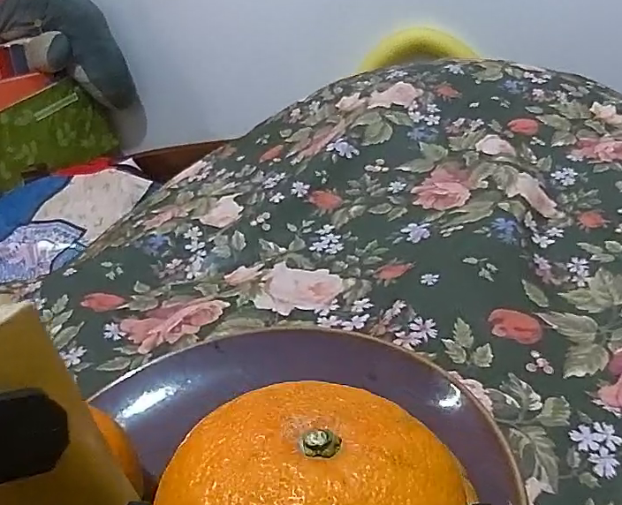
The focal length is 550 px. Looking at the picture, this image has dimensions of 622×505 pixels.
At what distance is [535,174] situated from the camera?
1.283 feet

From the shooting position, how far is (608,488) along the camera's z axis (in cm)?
15.6

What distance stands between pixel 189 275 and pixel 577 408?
0.857 feet

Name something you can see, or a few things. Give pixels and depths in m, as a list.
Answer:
- green stem button [322,442]: 0.092 m

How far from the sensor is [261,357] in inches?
8.97

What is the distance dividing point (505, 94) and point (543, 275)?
28.2 cm

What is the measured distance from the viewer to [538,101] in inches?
19.17

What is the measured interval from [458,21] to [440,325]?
48.11 inches

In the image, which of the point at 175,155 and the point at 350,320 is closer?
the point at 350,320

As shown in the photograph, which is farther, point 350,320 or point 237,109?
point 237,109

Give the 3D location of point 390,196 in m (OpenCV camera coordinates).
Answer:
(0.058, -0.043, 0.402)

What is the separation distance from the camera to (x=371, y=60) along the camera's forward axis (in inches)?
53.73

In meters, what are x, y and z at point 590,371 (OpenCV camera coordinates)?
(0.130, 0.049, 0.225)

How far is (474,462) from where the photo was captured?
0.512ft

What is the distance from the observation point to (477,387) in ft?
0.697

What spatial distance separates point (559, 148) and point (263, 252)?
265 mm

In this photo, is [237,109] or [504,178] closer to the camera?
[504,178]

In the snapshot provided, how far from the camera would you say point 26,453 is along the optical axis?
96 mm
